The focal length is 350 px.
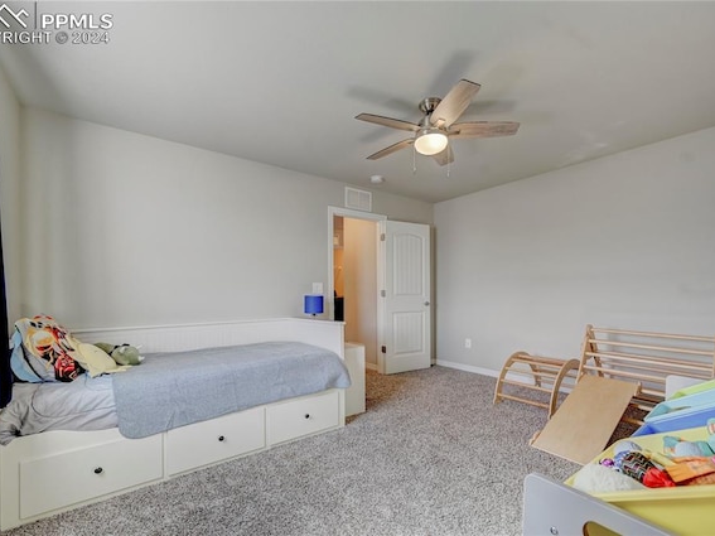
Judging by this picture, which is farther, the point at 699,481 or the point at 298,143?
the point at 298,143

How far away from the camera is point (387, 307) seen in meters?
4.50

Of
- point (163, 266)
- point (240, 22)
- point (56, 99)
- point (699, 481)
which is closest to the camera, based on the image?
point (699, 481)

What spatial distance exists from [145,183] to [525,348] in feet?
13.8

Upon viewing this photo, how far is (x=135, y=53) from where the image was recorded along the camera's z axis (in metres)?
1.86

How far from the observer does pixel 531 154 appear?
3297mm

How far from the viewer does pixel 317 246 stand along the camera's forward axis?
3.93 metres

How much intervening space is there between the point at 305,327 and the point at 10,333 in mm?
1999

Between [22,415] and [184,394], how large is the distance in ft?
2.38

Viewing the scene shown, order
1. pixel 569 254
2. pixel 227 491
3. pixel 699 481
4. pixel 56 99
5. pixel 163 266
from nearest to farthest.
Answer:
pixel 699 481
pixel 227 491
pixel 56 99
pixel 163 266
pixel 569 254

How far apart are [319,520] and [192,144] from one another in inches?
117

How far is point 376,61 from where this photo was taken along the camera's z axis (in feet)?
6.31

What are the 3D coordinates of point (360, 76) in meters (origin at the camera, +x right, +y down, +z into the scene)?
(0.01, -1.13, 2.06)

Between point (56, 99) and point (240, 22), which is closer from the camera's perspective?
point (240, 22)

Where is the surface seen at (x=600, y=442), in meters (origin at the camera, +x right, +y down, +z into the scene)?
(1.60, 1.15, 2.30)

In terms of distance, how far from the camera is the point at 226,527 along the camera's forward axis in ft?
5.45

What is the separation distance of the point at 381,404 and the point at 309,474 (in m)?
1.33

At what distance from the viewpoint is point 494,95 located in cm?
226

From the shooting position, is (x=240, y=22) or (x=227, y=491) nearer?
(x=240, y=22)

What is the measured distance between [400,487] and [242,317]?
2079mm

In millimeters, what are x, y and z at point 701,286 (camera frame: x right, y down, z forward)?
(2860, 158, 2894)

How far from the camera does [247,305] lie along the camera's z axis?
11.1 ft

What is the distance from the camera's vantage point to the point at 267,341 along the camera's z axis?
341 centimetres
